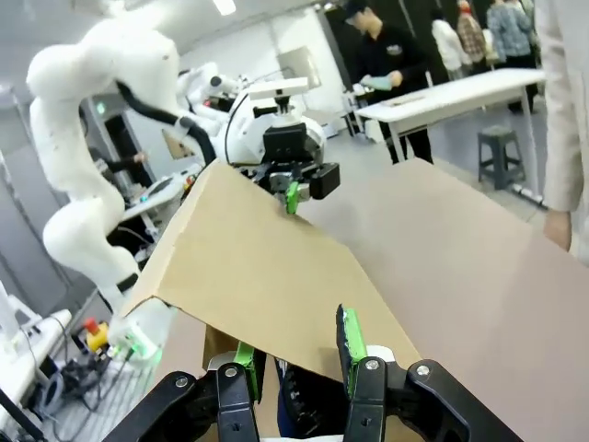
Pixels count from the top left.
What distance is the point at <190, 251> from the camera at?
16.0 cm
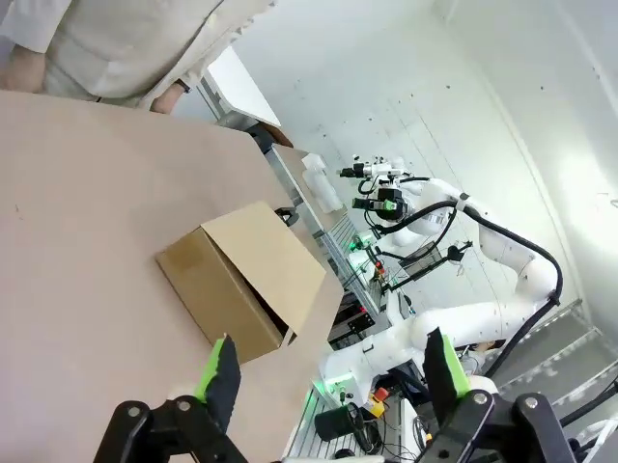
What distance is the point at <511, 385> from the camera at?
286.7 cm
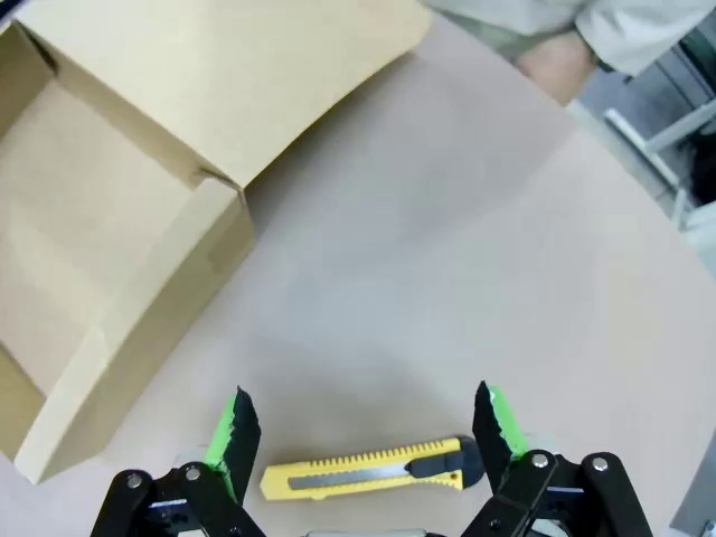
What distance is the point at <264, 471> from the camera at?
23.4 cm
